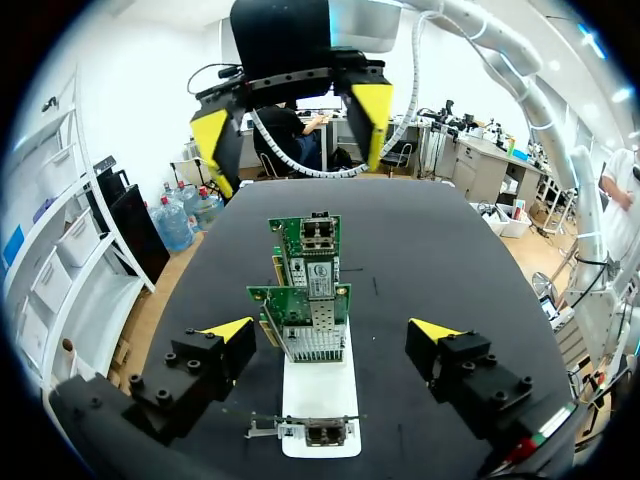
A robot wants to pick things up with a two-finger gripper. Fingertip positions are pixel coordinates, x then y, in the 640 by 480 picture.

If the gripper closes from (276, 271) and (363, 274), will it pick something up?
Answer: Yes

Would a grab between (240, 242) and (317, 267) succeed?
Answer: No

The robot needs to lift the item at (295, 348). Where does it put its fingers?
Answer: [[270, 258], [365, 298]]

